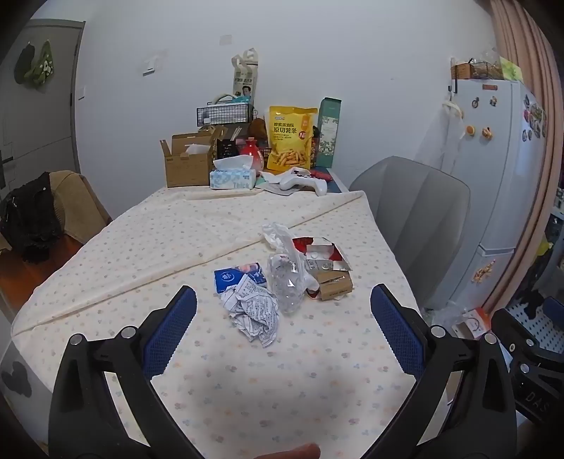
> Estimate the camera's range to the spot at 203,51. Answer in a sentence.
That's 83.7 centimeters.
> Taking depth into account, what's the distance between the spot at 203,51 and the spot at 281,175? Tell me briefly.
Looks like 86.8 centimeters.
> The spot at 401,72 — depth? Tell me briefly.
Close to 84.7 centimeters.
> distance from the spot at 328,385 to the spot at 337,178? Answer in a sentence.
That's roughly 83.7 centimeters.
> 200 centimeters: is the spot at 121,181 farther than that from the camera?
no
